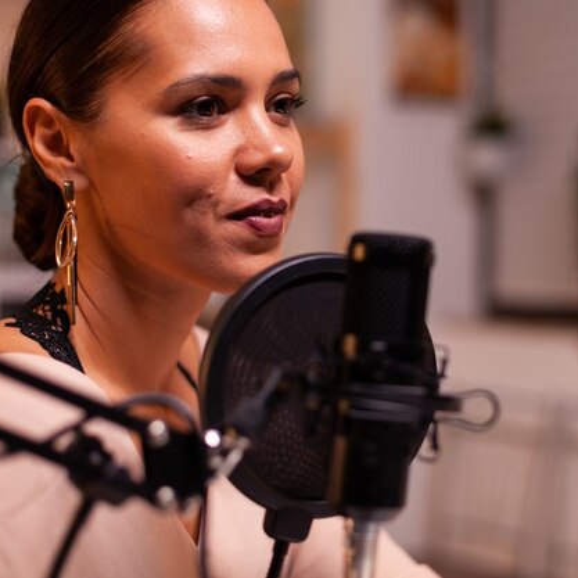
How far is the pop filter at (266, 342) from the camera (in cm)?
68.9
